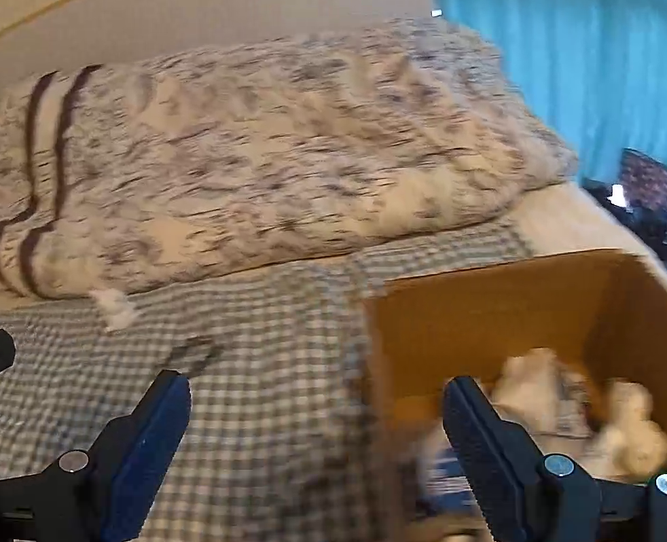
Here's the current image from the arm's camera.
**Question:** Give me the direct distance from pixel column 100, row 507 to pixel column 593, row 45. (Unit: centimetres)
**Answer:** 180.1 centimetres.

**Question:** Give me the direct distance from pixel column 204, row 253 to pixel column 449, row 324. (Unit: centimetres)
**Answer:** 38.4 centimetres.

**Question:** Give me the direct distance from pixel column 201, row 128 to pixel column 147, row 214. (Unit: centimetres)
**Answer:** 23.2 centimetres.

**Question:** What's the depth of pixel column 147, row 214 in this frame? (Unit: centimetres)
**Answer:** 62.5 centimetres.

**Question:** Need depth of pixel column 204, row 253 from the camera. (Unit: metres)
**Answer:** 0.581 metres.

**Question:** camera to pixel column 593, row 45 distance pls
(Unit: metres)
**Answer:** 1.212 metres.

